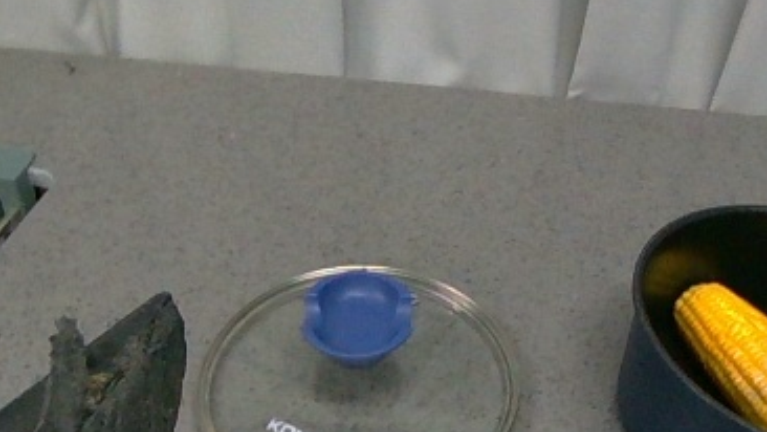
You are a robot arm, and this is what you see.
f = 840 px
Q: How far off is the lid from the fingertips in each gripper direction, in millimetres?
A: Head 59 millimeters to the left, 257 millimeters down and 250 millimeters forward.
